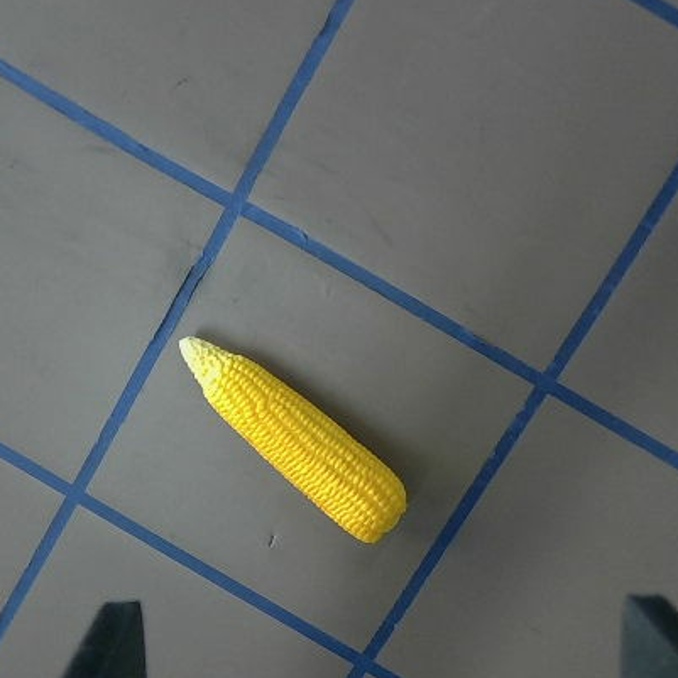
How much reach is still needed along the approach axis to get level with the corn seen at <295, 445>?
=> 33.3 centimeters in the pointing direction.
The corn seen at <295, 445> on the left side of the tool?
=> yep
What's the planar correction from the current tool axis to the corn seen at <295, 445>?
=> Move the gripper 2.6 centimeters left and 4.8 centimeters down.
